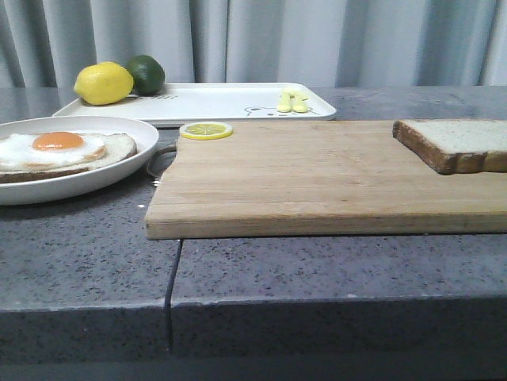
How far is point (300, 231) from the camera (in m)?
0.259
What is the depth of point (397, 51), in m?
0.808
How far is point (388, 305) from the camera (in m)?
0.211
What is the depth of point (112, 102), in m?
0.605
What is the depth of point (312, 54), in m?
0.801
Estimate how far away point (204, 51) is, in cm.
78.1
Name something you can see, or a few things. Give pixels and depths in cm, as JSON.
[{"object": "yellow lemon", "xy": [99, 83], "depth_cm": 58.3}, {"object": "fried egg", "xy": [41, 149], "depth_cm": 33.9}, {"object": "green lime", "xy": [148, 75], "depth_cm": 65.0}, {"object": "grey pleated curtain", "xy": [44, 44], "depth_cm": 85.2}]
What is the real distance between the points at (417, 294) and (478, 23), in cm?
76.1
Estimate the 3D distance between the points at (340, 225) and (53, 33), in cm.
74.3
